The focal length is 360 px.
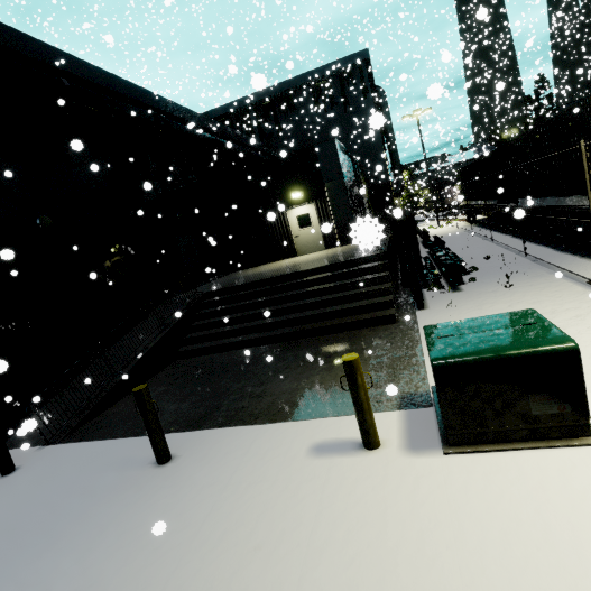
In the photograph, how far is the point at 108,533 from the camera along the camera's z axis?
4.18 metres

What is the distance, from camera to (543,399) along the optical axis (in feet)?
11.8

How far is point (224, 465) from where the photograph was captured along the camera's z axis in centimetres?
484

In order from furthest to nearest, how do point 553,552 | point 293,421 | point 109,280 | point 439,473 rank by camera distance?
point 109,280 > point 293,421 > point 439,473 > point 553,552

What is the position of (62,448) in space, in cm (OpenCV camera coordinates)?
(-426, 277, 678)

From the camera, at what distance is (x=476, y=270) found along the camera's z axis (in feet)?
39.4

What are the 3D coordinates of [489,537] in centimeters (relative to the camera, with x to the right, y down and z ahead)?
(155, 192, 291)

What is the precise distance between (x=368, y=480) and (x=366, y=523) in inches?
21.1

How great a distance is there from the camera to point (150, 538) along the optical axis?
3.93 meters

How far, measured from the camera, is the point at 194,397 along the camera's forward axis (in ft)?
25.0

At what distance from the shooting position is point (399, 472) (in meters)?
3.86

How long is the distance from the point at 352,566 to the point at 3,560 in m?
4.02

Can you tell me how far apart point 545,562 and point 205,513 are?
3.17m

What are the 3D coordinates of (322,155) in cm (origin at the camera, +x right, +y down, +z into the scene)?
(130, -671, 1681)

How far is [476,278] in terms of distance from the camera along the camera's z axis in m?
11.3

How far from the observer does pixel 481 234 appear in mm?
19333

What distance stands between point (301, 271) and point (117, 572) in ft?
29.9

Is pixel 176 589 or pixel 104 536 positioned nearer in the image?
pixel 176 589

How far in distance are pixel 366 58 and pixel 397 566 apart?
112 feet

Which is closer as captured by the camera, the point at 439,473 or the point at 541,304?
the point at 439,473

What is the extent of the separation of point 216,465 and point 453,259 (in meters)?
11.6

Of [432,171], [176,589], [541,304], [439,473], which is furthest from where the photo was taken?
[432,171]

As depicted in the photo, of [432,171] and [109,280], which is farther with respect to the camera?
[432,171]
